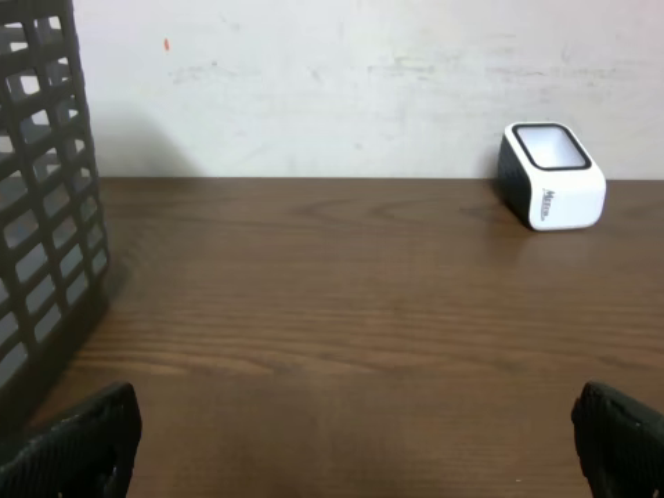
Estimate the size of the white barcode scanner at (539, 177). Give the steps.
True size ≈ 11.9 cm
Edges: (497, 177), (603, 177)
Size in pixels = 603 - 497 = 106 px
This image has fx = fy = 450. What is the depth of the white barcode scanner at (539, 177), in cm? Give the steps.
Distance from the camera = focal length × true size / size in pixels = 450 × 11.9 / 106 = 50.5 cm
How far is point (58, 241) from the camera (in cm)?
29.8
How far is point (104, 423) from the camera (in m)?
0.09
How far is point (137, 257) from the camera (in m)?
0.44
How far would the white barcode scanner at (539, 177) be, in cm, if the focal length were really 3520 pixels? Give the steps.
Distance from the camera = focal length × true size / size in pixels = 3520 × 11.9 / 106 = 395.2 cm
